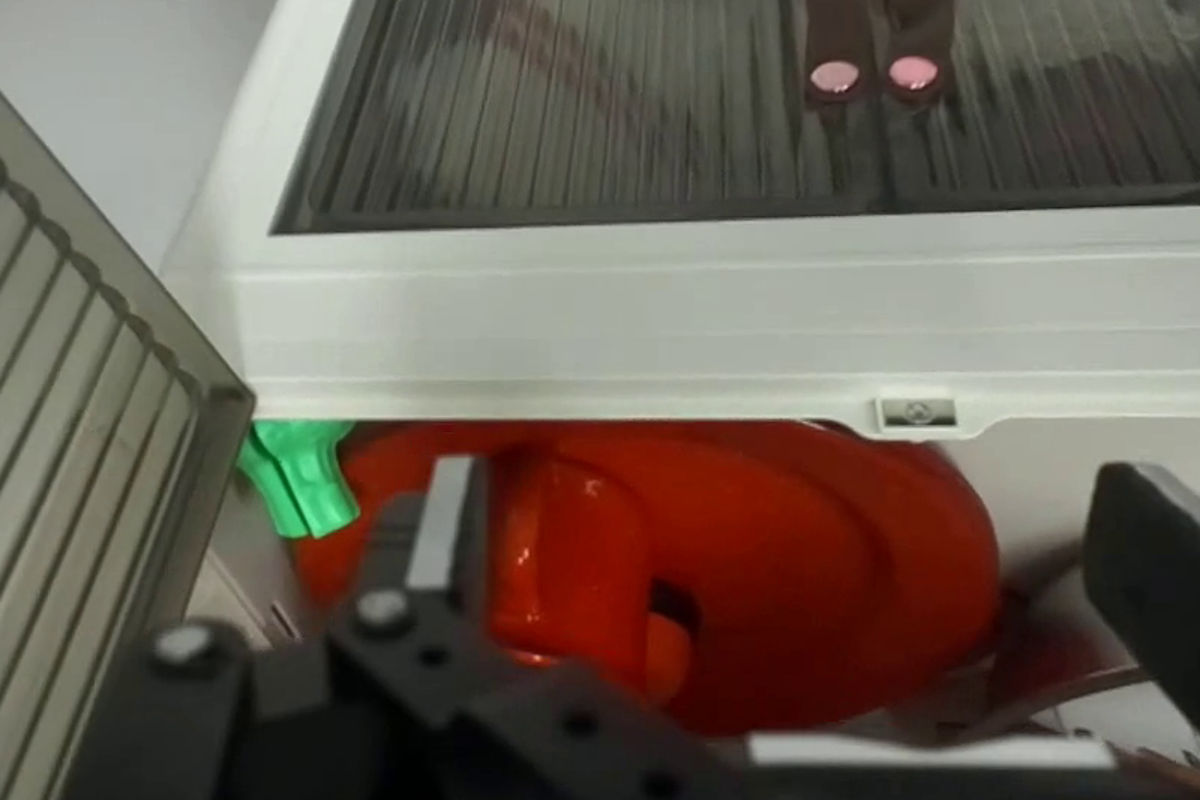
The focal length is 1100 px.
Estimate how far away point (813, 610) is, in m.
0.416
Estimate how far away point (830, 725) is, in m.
0.472
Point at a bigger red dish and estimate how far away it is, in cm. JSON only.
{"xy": [828, 539], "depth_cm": 38.2}
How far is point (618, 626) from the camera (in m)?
0.349
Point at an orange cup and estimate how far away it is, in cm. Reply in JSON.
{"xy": [576, 553], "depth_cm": 35.5}
